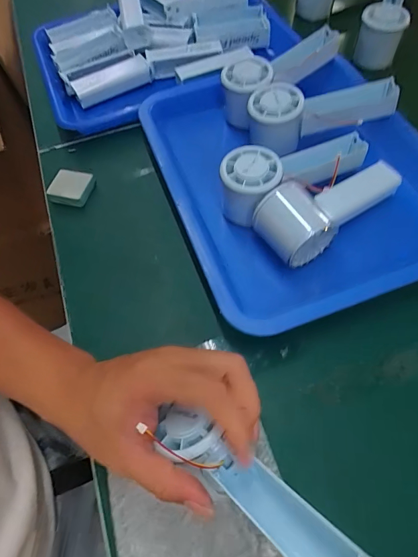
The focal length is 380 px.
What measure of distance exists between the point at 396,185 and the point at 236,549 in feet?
1.122

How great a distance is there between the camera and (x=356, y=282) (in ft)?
1.051

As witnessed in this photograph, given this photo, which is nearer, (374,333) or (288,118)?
(374,333)

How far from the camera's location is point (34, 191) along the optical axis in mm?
621

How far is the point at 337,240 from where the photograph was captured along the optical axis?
0.357 meters

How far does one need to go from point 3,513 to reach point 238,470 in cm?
19.7

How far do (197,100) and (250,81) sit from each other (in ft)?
0.241

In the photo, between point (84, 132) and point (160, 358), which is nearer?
point (160, 358)

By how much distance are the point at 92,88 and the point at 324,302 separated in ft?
1.301

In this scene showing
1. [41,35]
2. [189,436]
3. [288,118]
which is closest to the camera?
[189,436]

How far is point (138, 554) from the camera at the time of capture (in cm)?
25.4

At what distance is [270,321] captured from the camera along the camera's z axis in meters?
0.308

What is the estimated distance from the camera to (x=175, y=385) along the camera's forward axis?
0.716ft

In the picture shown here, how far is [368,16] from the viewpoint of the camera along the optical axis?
49.3 cm

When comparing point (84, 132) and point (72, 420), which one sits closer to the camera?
point (72, 420)

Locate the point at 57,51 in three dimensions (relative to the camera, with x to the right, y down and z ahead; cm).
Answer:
(-20.7, -31.1, 52.4)

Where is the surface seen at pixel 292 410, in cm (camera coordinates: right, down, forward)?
(6.7, 10.6, 30.6)

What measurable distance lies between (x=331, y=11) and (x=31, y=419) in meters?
0.727

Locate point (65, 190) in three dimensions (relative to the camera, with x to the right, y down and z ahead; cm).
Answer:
(-15.6, -9.6, 41.5)

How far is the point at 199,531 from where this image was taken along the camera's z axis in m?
0.261

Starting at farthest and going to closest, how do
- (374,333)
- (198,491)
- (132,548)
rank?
(374,333) → (132,548) → (198,491)

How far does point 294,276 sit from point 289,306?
0.121 ft

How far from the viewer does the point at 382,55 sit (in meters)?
0.501
